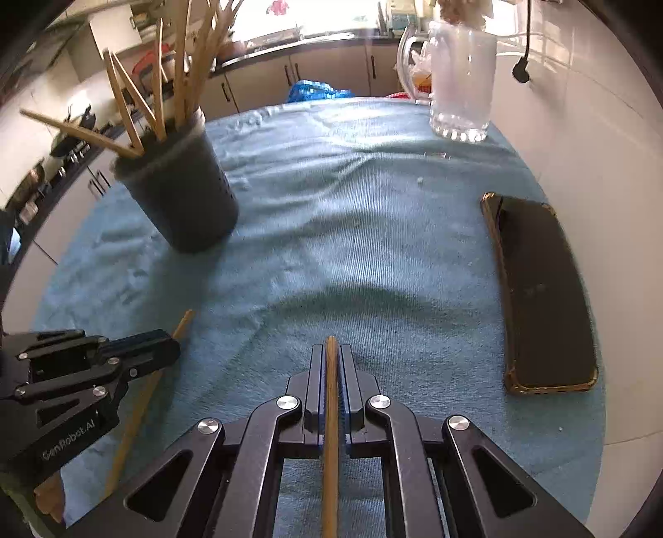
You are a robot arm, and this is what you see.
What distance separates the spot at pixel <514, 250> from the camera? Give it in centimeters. About 14.4 centimeters
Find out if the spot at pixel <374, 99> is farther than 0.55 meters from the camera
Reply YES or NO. NO
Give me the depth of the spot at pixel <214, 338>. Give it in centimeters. About 15.1 centimeters
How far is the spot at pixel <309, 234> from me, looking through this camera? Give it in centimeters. About 18.4 centimeters
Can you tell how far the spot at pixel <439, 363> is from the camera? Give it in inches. About 4.9 inches
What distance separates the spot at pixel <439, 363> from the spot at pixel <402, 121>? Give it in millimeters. About 304 millimeters
